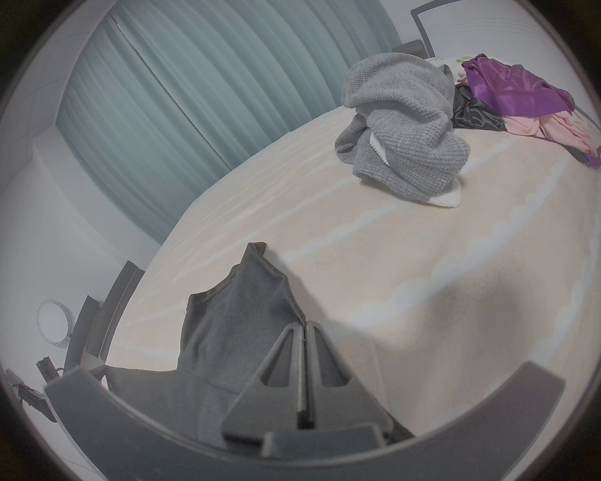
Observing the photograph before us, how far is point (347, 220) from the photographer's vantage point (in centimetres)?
14.9

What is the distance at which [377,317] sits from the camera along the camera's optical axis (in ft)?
0.28

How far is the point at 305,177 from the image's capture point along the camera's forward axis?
263 mm

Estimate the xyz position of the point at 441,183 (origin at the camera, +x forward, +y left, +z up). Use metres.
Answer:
(0.091, -0.102, 0.042)

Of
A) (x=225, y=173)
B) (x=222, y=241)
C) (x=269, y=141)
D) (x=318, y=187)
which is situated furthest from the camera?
(x=225, y=173)

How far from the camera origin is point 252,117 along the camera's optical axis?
0.99 meters

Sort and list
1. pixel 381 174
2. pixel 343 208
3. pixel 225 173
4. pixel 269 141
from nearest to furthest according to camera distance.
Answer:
1. pixel 381 174
2. pixel 343 208
3. pixel 269 141
4. pixel 225 173

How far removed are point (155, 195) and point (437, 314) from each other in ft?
6.97

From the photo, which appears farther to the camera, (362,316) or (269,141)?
(269,141)

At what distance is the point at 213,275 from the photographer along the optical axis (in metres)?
0.21

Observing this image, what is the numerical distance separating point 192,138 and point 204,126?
0.489ft

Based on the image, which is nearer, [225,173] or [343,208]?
[343,208]

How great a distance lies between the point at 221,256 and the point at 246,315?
0.468 ft

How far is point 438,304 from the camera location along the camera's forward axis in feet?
0.23

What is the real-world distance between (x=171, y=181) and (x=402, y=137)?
1.82 metres

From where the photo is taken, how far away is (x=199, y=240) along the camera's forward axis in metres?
0.35

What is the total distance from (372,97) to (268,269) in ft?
0.64

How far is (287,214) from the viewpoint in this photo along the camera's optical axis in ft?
0.69

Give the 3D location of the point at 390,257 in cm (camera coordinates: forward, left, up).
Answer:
(10.5, -6.3, -1.2)

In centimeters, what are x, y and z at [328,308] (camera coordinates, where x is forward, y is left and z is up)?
(10.6, -2.0, -4.6)

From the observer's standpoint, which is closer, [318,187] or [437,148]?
[437,148]

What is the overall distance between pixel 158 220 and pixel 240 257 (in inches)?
84.56

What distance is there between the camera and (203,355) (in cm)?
12.2
